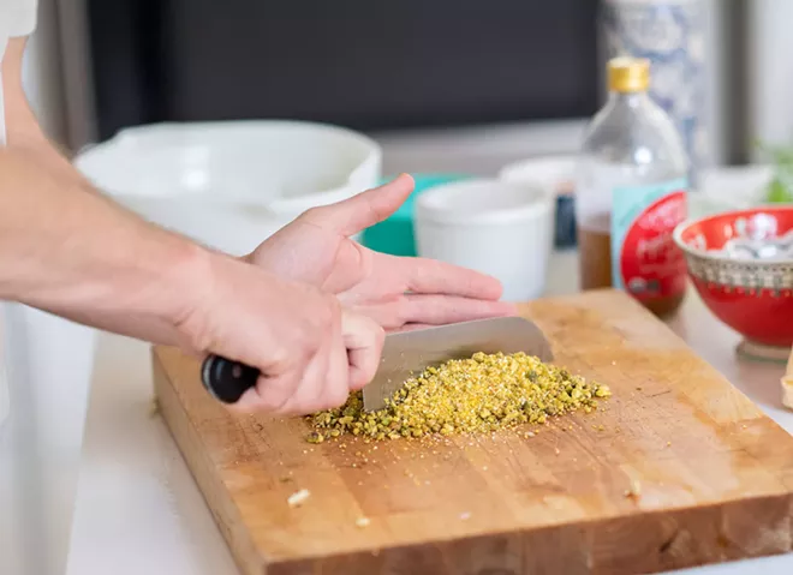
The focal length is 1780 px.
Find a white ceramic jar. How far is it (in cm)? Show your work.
Location: (489, 231)
Edges: (416, 202), (549, 255)
Size in the image = sqrt((549 - 416)^2 + (255 - 202)^2) = 143 px
Physical size ≈ 13.4 cm
Distance from the camera = focal length * physical size / size in the image = 1780 * 13.4 / 143 = 166.8 cm
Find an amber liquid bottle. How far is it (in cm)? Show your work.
Location: (631, 195)
Edges: (626, 58), (638, 300)
Size in the image = sqrt((638 - 626)^2 + (300 - 58)^2) = 242 px
Physical size ≈ 22.6 cm
Distance from the camera = focal length * physical size / size in the image = 1780 * 22.6 / 242 = 166.2 cm
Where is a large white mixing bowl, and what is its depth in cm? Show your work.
Location: (231, 175)
Edges: (89, 178), (380, 171)
Size in the image = sqrt((380 - 89)^2 + (178 - 171)^2) = 291 px
Physical size ≈ 29.7 cm
Distance from the camera = focal length * physical size / size in the image = 1780 * 29.7 / 291 = 181.7 cm
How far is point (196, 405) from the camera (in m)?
1.43
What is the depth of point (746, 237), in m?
1.59
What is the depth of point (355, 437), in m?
1.37
